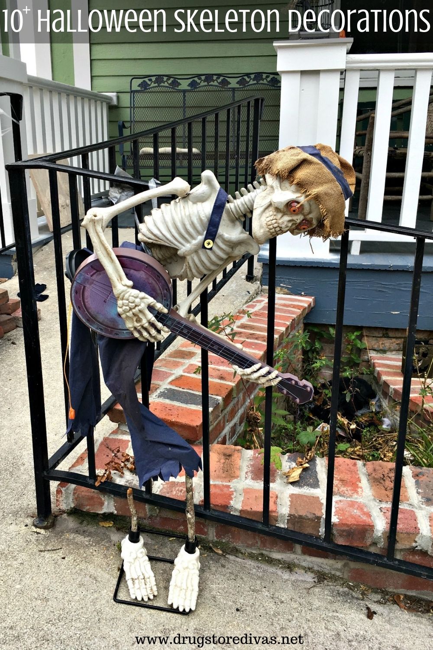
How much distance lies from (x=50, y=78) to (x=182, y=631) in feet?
20.0

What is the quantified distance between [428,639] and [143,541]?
2.75 feet

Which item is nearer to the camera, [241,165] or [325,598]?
[325,598]

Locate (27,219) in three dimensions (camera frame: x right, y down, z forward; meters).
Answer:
(-0.54, -0.30, 1.55)

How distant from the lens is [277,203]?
1216 millimetres

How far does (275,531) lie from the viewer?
1.59 metres

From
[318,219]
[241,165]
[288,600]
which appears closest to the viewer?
[318,219]

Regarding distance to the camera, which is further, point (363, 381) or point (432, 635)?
point (363, 381)

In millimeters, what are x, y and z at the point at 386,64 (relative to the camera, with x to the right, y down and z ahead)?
(916, -1400, 2891)

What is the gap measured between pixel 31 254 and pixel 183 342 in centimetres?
123

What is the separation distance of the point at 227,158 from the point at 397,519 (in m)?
2.16

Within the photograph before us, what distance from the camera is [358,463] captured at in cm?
187

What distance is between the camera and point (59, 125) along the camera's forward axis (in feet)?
16.5

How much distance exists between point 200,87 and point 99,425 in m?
4.55

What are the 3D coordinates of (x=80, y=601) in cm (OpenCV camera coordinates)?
(-37, 76, 148)

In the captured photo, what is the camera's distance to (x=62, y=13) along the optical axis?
5.81m

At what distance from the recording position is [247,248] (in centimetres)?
133

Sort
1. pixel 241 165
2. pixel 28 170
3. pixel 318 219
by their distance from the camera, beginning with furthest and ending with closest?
1. pixel 241 165
2. pixel 28 170
3. pixel 318 219

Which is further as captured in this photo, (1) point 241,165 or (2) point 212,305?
(1) point 241,165

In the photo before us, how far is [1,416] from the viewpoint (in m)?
2.33

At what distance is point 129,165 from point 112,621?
5.14 meters

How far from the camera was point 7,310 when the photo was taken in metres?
3.15

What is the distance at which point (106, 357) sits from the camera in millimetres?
1402
